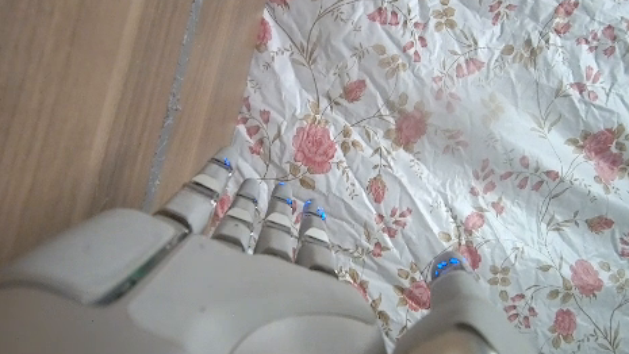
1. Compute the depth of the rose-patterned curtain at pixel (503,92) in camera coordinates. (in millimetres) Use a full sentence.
Seen from the camera, the rose-patterned curtain at pixel (503,92) lies at a depth of 550 mm.
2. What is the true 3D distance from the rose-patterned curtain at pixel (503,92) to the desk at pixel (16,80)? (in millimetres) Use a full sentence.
Measured point to point, the rose-patterned curtain at pixel (503,92) and the desk at pixel (16,80) are 633 mm apart.
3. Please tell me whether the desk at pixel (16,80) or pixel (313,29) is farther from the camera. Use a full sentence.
Checking the desk at pixel (16,80) against pixel (313,29), the farther from the camera turns out to be pixel (313,29).
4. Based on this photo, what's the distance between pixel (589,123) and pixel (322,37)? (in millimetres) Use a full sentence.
Measured point to point, pixel (589,123) and pixel (322,37) are 495 mm apart.
